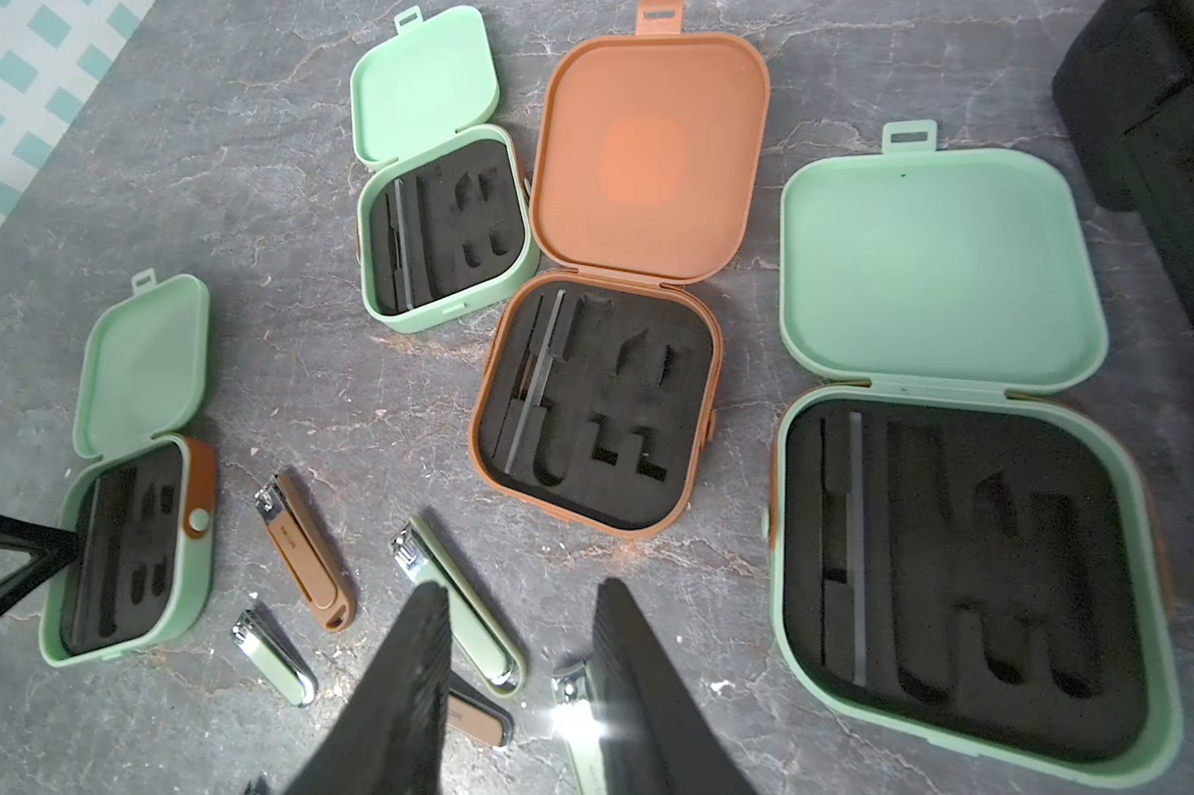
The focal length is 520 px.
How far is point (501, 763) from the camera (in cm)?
21.9
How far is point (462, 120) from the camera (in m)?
0.335
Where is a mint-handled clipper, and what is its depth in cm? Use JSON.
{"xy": [424, 559], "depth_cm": 25.1}
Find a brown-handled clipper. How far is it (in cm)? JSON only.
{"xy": [295, 533], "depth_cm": 27.5}
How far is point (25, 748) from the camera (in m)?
0.300
